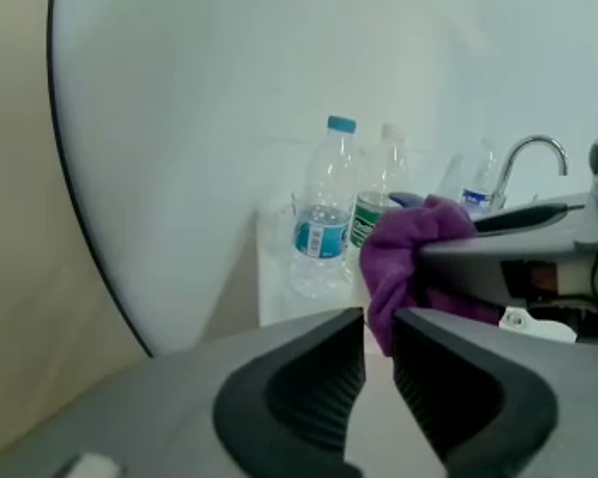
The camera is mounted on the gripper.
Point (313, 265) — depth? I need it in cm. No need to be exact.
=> 32 centimetres.
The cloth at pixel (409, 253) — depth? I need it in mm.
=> 154 millimetres.
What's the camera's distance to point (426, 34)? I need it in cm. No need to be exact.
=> 34 centimetres.
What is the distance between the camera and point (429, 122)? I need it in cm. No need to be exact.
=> 43 centimetres.
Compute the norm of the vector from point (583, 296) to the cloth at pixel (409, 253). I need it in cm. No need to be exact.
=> 10 centimetres.
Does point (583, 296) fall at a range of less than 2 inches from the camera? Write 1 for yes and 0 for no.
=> 0
